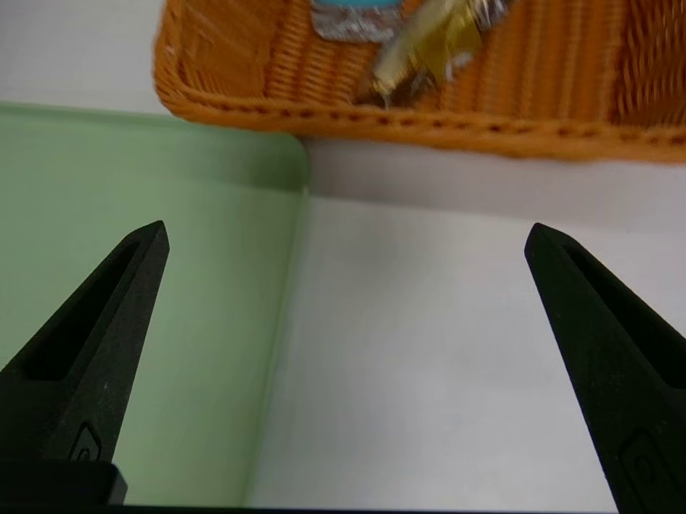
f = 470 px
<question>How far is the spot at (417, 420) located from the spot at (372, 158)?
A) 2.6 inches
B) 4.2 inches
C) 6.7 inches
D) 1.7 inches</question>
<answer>C</answer>
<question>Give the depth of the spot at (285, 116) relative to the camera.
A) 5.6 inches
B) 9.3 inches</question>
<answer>B</answer>
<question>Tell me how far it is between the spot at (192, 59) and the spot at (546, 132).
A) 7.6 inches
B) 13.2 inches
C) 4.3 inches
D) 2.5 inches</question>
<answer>A</answer>
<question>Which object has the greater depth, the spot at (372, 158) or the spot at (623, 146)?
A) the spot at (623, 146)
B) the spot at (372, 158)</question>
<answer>B</answer>
